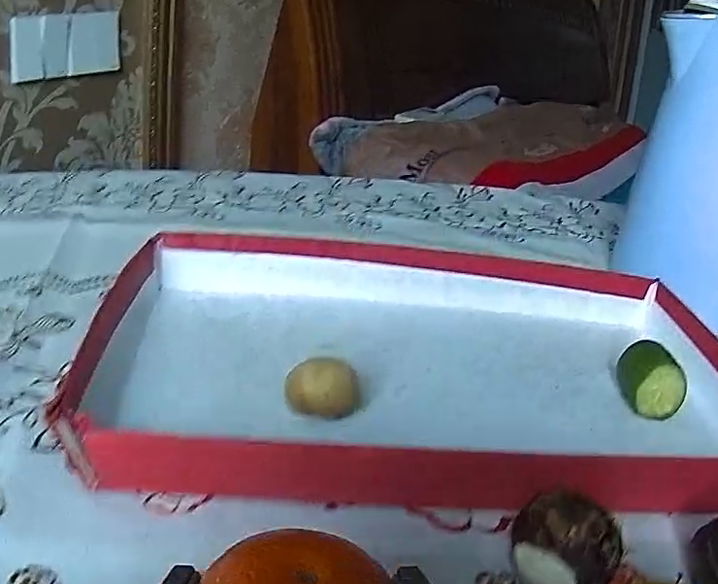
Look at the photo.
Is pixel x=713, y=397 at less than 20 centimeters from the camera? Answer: no
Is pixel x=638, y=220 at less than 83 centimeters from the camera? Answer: yes
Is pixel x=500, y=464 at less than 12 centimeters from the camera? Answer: no
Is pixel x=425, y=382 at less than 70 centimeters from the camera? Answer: yes
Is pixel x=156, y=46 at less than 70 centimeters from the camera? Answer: no
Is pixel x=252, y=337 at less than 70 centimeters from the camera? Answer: yes
